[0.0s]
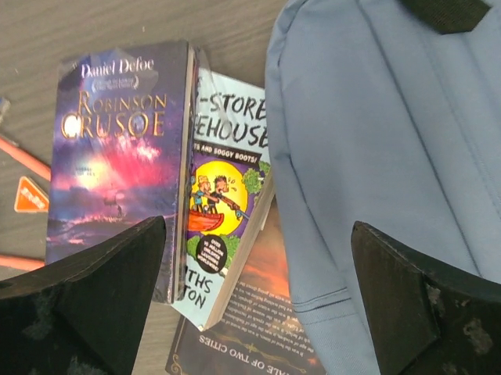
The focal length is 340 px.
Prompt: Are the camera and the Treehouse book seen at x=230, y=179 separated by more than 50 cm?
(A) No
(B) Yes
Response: (A) No

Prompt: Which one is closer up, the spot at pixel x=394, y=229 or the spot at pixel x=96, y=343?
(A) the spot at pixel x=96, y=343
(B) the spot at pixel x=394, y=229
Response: (A) the spot at pixel x=96, y=343

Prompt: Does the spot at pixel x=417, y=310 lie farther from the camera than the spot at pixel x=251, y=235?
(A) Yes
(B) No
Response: (B) No

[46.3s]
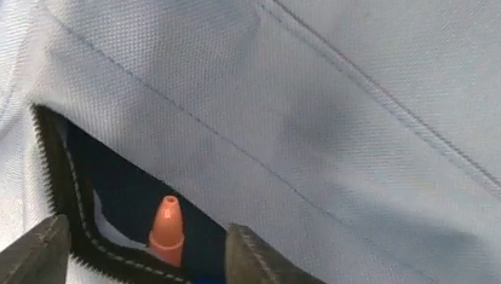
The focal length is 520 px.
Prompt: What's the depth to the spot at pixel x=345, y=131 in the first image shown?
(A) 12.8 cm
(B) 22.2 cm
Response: (B) 22.2 cm

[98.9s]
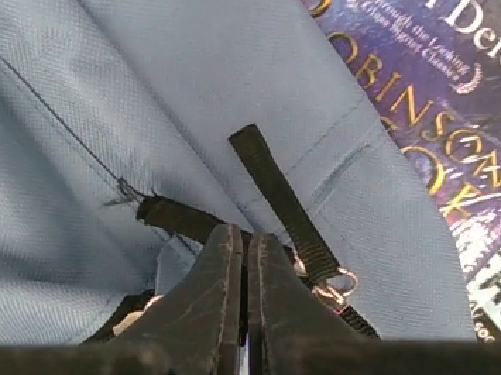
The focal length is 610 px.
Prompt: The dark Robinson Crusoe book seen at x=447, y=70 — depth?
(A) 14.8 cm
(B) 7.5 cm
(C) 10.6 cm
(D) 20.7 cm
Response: (D) 20.7 cm

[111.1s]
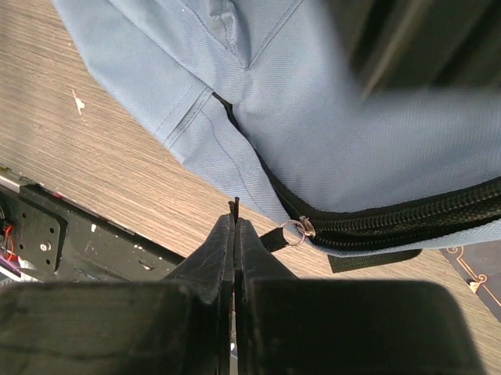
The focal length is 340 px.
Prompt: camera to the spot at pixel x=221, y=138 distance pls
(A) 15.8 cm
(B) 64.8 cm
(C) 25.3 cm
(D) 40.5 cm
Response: (C) 25.3 cm

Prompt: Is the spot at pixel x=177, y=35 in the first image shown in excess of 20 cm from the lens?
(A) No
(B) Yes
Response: (B) Yes

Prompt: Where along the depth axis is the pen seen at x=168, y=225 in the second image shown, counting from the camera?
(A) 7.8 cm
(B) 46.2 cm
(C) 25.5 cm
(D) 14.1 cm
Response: (D) 14.1 cm

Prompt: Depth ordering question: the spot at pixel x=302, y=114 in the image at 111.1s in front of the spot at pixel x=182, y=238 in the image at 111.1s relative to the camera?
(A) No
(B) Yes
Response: (B) Yes

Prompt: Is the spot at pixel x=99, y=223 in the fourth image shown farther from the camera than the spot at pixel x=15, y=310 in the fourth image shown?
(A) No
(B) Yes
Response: (B) Yes

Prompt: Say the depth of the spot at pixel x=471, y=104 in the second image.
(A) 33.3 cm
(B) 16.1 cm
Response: (B) 16.1 cm

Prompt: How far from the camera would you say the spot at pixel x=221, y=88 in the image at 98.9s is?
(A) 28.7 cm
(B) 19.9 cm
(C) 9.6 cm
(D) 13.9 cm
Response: (B) 19.9 cm

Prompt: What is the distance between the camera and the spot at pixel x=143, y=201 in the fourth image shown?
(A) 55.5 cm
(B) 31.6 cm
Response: (B) 31.6 cm

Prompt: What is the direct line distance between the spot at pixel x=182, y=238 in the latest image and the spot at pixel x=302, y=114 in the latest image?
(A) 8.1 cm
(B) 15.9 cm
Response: (B) 15.9 cm

